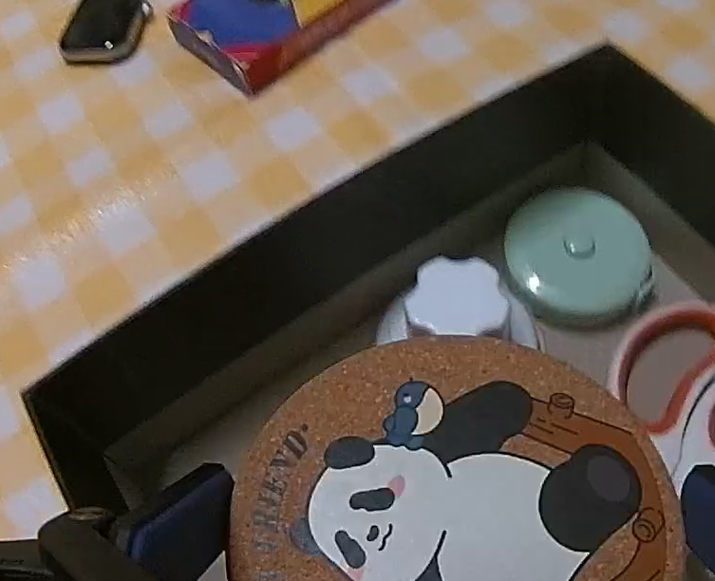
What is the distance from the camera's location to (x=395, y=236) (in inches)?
8.20

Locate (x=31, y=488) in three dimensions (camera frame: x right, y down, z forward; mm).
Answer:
(-110, 64, 213)

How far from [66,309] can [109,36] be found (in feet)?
0.439

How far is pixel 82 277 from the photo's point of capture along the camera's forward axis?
0.254 m

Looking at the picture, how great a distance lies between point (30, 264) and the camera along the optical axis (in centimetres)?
25.8

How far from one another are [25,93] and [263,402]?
19.8cm

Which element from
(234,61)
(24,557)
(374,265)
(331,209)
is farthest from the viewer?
(234,61)

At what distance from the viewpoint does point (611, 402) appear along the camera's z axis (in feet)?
0.458

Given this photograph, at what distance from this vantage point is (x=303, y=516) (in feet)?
0.429

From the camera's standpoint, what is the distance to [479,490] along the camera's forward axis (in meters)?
0.131

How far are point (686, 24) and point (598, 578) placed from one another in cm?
27.5

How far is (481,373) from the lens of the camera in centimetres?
14.6

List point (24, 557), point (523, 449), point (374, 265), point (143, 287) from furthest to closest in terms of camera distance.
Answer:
point (143, 287) → point (374, 265) → point (523, 449) → point (24, 557)

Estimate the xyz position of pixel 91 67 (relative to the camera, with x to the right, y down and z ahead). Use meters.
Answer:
(-0.127, -0.103, 0.305)

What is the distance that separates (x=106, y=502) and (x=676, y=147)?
192mm

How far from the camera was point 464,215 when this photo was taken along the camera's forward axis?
0.220 metres

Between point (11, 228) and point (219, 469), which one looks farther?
point (11, 228)

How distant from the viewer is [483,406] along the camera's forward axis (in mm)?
141

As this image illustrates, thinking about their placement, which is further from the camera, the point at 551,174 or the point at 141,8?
the point at 141,8

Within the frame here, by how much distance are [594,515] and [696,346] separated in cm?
11.1

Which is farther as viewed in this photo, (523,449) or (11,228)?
(11,228)

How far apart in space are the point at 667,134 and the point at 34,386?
0.192 meters

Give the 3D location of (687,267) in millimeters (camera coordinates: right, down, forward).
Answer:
(111, -8, 221)
